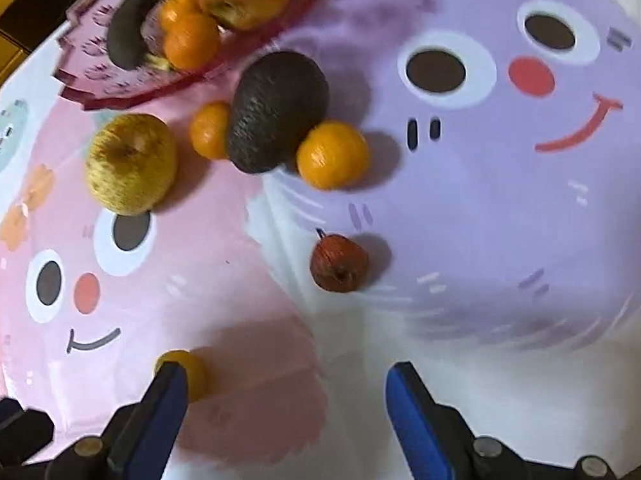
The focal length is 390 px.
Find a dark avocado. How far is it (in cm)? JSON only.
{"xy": [279, 101], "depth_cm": 19.8}
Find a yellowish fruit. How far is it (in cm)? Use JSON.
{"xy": [133, 155], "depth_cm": 23.4}
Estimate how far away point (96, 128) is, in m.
0.32
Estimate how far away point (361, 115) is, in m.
0.23
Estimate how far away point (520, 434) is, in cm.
17.4
